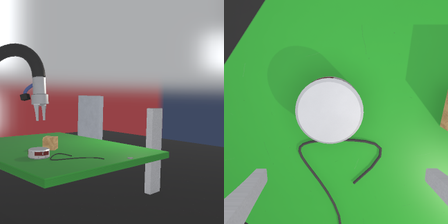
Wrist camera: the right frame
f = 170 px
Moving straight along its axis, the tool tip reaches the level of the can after 11.2 cm.
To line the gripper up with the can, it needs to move 0.8 cm left.
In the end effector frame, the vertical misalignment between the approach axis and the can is 1.4 cm up.
